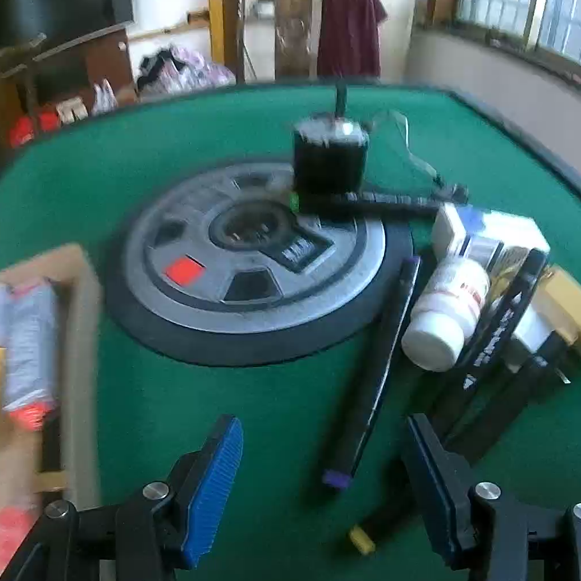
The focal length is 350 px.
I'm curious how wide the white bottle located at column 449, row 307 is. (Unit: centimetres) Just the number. 3.1
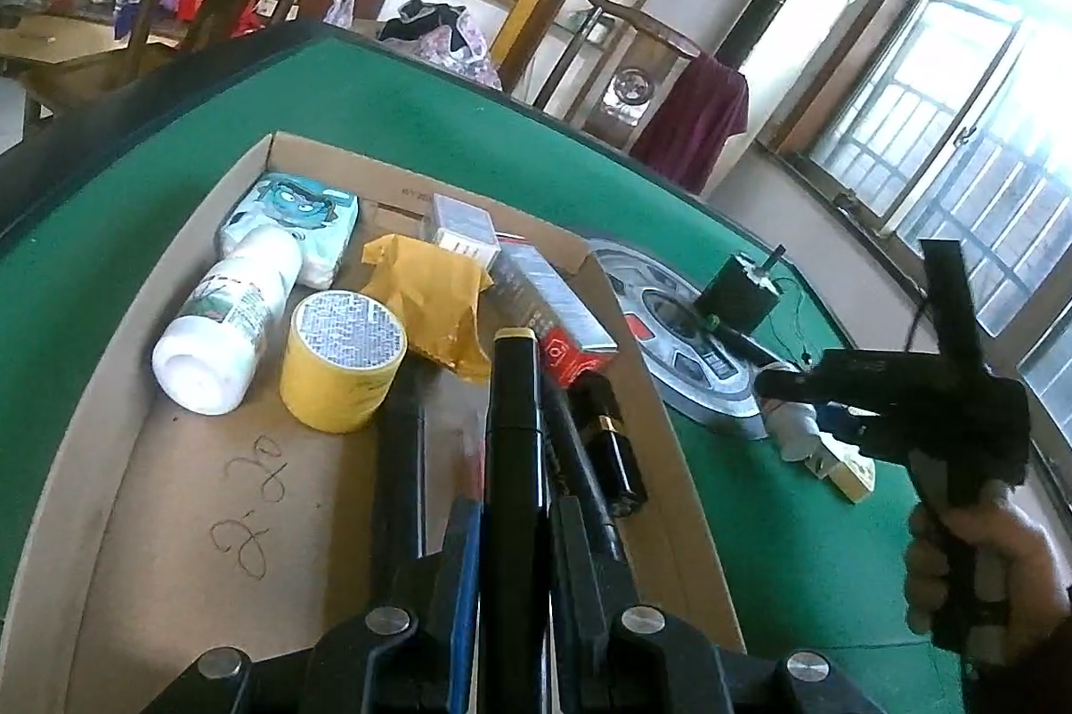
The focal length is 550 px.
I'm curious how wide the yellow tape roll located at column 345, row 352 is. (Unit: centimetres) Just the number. 3.5
